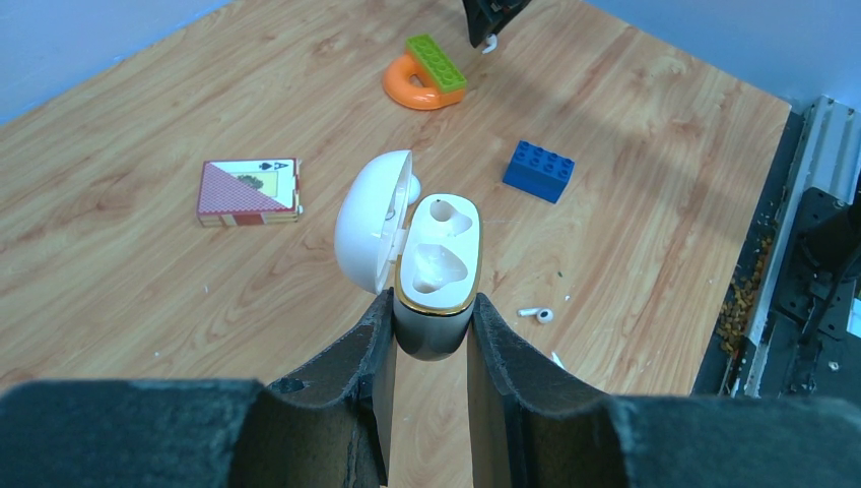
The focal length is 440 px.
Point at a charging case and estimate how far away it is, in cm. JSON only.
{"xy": [428, 244], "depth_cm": 12.2}
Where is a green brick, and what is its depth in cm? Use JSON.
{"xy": [425, 51], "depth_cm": 53.3}
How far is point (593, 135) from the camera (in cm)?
54.6
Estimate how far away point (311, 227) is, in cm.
43.4
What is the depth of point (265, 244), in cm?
41.9
